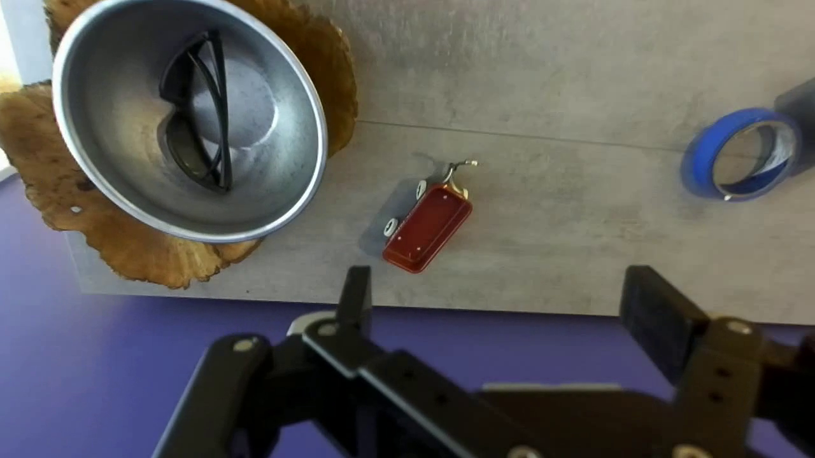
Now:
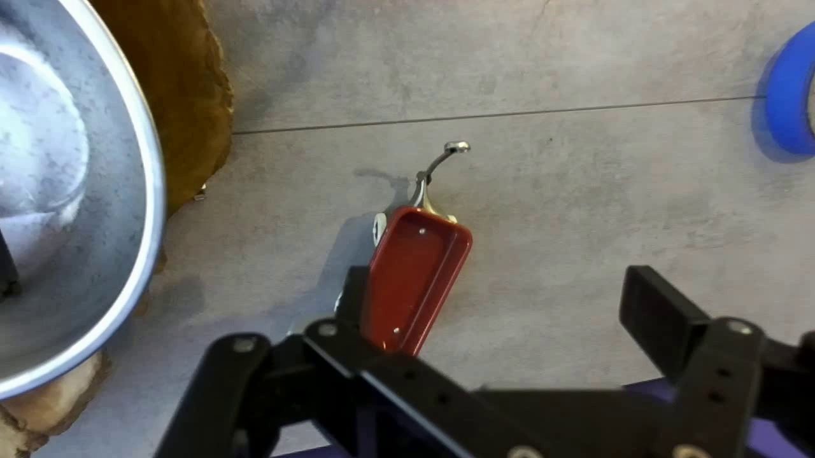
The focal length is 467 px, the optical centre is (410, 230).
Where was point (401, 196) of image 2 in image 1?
[438, 172]
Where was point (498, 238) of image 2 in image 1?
[492, 207]
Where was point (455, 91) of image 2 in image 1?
[484, 117]
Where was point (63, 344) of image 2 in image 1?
[259, 223]
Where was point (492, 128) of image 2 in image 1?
[502, 142]
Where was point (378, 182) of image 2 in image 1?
[426, 161]
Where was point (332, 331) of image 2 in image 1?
on the gripper
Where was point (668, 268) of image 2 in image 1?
[601, 247]
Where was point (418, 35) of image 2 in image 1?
[468, 81]
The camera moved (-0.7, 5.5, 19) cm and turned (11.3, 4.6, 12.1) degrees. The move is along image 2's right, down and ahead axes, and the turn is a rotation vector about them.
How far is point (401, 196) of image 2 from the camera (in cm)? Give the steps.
Match in image 1: (438, 172)
Lens distortion: small
With the camera's turn undone = (438, 172) rotated by (-11.3, -4.6, -12.1) degrees = (398, 263)
Parallax in y = 263 − 196 = 67 px
Pixels from centre = 263 − 230 = 33 px
Depth = (focal length × move down − pixels from centre × move ahead) ÷ parallax = (467 × 5.5 − 33 × 19) ÷ 67 = (2568.5 − 627) ÷ 67 = 1941.5 ÷ 67 = 29.0 cm
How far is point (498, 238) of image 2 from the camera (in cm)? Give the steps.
Match in image 1: (492, 207)
Lens distortion: small
With the camera's turn undone = (492, 207) rotated by (-11.3, -4.6, -12.1) degrees = (457, 286)
Parallax in y = 286 − 238 = 48 px
Pixels from centre = 286 − 230 = 56 px
Depth = (focal length × move down − pixels from centre × move ahead) ÷ parallax = (467 × 5.5 − 56 × 19) ÷ 48 = (2568.5 − 1064) ÷ 48 = 1504.5 ÷ 48 = 31.3 cm
